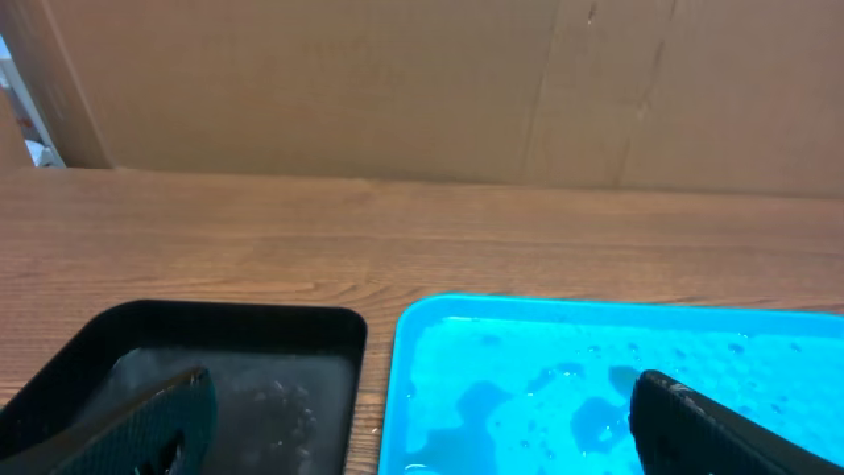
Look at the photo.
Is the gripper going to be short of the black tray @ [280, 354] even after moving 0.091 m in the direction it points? Yes.
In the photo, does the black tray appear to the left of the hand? Yes.
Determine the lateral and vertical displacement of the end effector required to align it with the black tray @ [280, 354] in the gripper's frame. Left 0.106 m and down 0.144 m.
